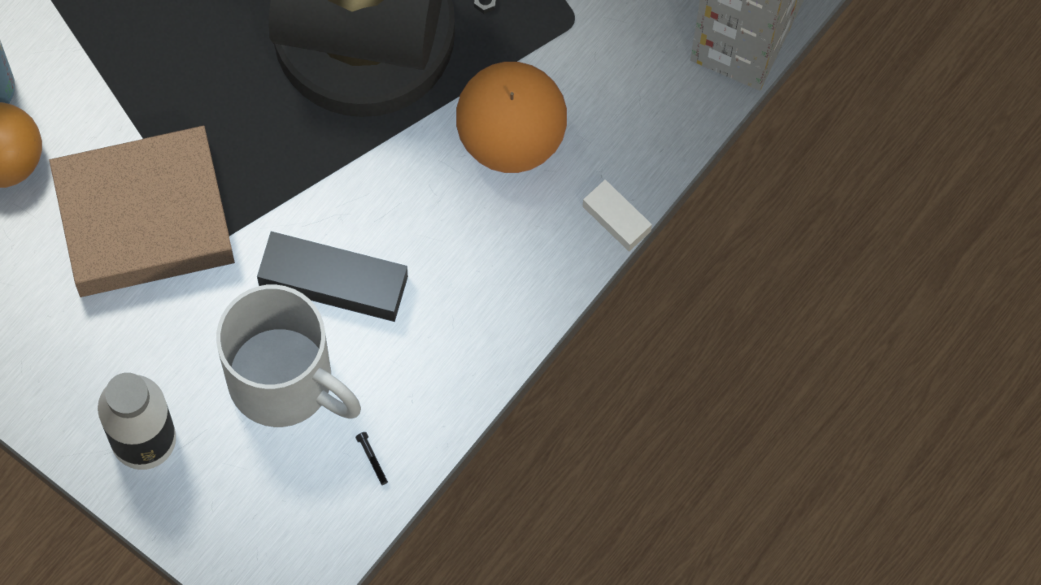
The distance between the lens and the mug at (279, 358) is 8.0 ft.
Between the box at (141, 211) and the spot at (446, 506), the one that lies farther from the camera is the spot at (446, 506).
The estimated distance from the bolt at (372, 457) to the bottle at (137, 421) is 0.6 ft.
The bottle at (137, 421) has a depth from the camera of 7.6 ft.
The image puts the bolt at (372, 457) at a depth of 7.9 ft.
In camera coordinates, the spot at (105, 8) has a depth of 8.2 ft.
By my estimate, the spot at (263, 349) is 8.0 ft from the camera.
The spot at (35, 41) lies at roughly 8.2 ft from the camera.
